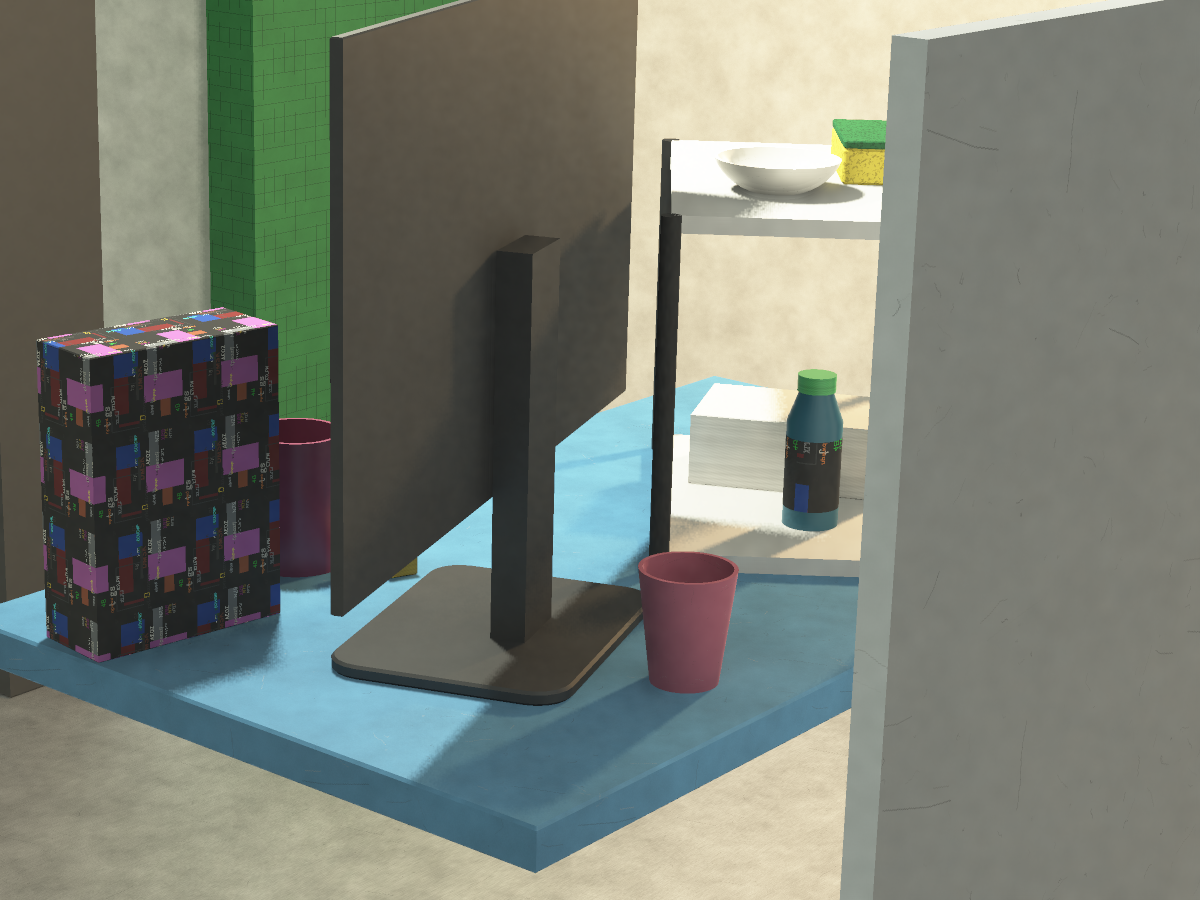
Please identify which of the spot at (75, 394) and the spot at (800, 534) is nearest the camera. the spot at (75, 394)
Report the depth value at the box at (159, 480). 1.72m
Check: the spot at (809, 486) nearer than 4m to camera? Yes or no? yes
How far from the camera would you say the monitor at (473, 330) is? 1.66m
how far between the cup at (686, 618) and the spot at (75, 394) 0.42m
